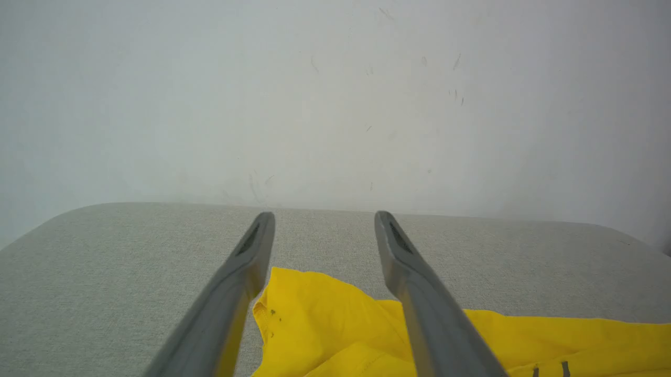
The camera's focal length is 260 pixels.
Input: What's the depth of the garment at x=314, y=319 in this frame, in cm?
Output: I'd estimate 20 centimeters.
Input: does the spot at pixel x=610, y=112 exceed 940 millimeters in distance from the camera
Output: no
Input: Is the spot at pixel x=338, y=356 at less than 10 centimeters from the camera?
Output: no
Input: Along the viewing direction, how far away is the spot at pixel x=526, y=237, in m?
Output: Estimated at 0.43 meters.
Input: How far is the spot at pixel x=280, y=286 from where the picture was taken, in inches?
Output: Its depth is about 9 inches.
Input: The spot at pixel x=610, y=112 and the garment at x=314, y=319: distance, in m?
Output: Approximately 0.78 meters.
